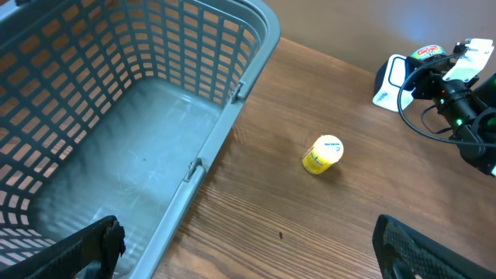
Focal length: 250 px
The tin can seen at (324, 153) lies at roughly 0.486 m from the camera.
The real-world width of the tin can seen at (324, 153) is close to 0.052 m.
